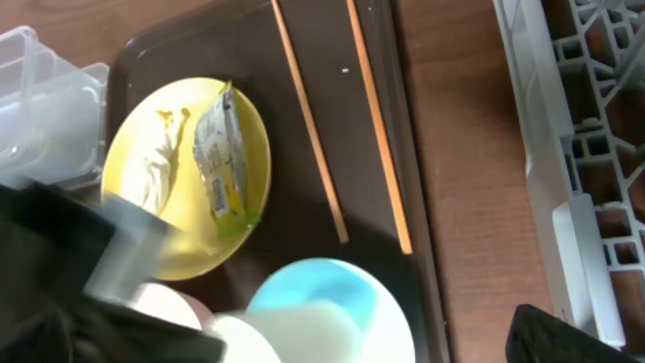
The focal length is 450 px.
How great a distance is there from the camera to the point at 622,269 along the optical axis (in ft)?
0.898

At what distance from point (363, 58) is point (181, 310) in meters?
0.248

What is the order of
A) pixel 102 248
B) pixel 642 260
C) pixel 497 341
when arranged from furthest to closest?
1. pixel 497 341
2. pixel 642 260
3. pixel 102 248

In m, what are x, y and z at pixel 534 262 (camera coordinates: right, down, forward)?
(0.137, 0.053, 0.303)

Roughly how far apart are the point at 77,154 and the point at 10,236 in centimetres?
15.4

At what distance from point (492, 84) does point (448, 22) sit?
0.205 ft

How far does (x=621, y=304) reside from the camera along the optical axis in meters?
0.276

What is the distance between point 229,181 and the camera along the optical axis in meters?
0.350

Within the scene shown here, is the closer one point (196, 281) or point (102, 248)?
point (102, 248)

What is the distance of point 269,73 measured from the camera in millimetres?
399

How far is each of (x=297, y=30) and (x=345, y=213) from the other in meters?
0.171

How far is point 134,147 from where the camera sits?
42.4 centimetres

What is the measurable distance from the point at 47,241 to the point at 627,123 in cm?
33.7

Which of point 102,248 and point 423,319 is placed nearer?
point 102,248

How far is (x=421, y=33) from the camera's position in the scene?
1.188ft

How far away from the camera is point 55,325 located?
0.087 metres

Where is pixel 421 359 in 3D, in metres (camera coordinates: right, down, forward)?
(0.066, 0.121, 0.308)

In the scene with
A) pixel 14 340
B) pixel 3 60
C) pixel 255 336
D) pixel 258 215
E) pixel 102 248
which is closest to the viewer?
pixel 14 340

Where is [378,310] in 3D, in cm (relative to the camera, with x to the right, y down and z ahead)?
(3.5, 8.2, 28.6)

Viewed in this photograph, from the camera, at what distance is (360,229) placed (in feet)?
1.120

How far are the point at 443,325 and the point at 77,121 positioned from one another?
15.13 inches

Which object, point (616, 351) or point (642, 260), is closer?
point (616, 351)

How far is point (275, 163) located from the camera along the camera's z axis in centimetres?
37.9
